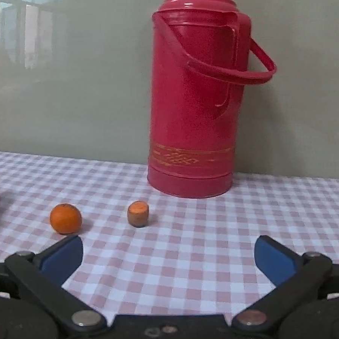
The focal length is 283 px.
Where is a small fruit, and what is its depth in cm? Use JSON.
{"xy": [138, 213], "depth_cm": 35.6}
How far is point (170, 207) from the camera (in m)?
0.42
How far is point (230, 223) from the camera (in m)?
0.38
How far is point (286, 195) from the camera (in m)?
0.47
